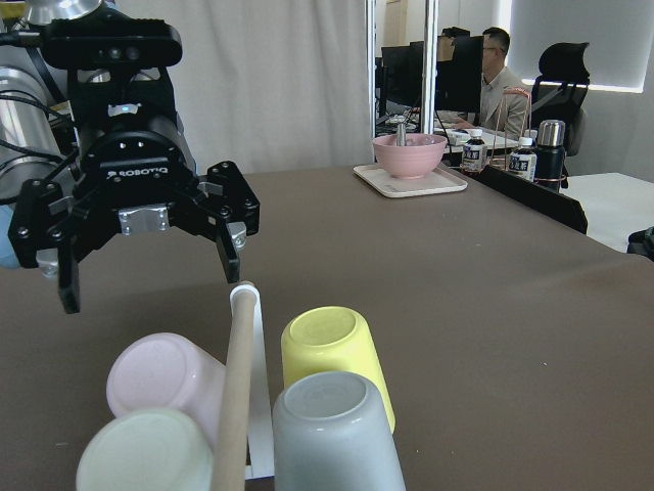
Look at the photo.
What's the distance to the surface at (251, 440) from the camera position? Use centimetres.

36 cm

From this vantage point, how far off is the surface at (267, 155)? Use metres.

1.99 m

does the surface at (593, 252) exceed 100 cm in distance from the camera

nope

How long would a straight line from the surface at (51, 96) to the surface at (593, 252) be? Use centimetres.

80 cm

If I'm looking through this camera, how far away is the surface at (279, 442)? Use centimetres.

25 cm

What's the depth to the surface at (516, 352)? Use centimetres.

54 cm

